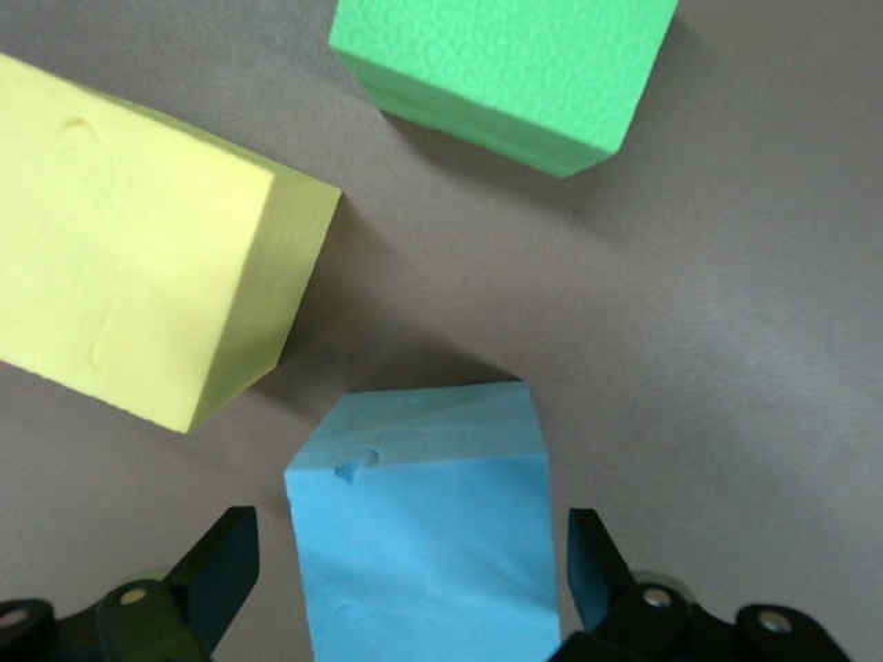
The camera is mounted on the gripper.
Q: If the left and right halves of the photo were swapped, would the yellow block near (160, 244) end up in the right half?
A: yes
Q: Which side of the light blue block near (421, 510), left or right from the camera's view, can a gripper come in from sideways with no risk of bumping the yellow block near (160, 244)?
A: right
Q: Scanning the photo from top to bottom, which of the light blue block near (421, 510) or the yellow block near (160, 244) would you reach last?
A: the light blue block
